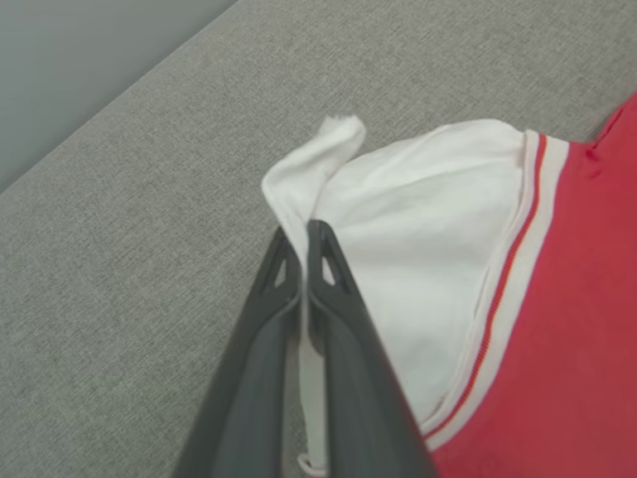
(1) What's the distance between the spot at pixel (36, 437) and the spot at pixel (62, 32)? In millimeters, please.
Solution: 363 millimeters
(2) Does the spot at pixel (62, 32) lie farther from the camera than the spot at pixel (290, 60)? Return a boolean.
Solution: true
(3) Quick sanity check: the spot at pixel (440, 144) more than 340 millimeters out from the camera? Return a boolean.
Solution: false
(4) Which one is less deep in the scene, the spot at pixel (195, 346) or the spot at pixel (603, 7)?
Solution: the spot at pixel (195, 346)
